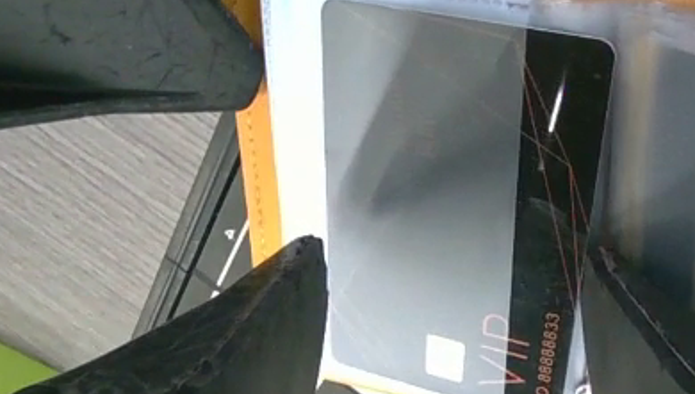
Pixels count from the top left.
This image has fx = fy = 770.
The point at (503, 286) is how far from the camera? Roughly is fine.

Maybe 15 cm.

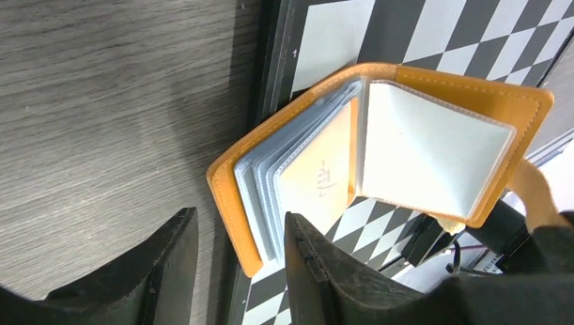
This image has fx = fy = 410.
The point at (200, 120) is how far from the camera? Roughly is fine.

Maybe 18 cm.

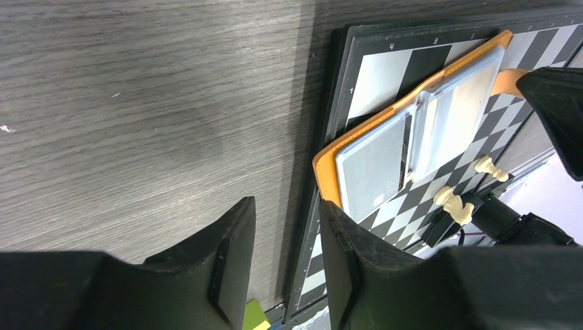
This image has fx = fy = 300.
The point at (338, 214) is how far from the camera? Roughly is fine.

Maybe 11 cm.

